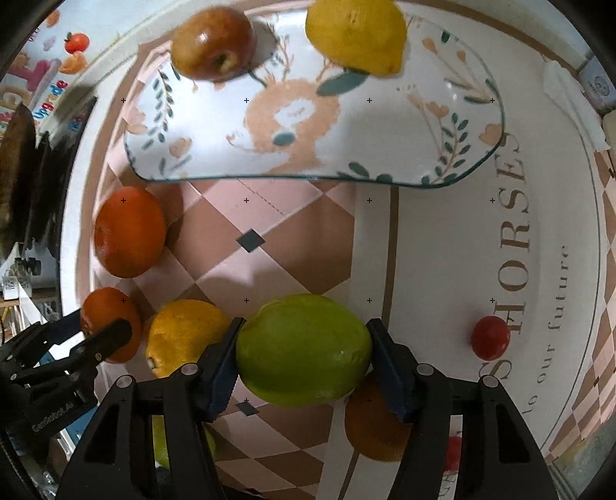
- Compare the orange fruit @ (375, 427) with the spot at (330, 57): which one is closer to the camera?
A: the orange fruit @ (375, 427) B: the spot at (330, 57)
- A
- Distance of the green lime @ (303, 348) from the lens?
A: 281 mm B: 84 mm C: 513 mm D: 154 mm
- B
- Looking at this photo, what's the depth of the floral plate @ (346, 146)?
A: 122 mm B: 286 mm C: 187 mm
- A
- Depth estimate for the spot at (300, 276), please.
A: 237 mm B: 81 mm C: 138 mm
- C
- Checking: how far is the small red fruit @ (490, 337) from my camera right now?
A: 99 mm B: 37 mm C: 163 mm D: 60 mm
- A
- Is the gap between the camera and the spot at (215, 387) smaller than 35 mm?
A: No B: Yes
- A
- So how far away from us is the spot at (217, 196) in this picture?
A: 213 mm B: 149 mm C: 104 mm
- B
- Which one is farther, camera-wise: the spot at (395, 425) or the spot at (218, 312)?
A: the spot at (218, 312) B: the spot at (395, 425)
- A
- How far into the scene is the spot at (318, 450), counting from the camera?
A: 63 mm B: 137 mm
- B
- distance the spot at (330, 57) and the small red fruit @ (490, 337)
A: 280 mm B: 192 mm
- B
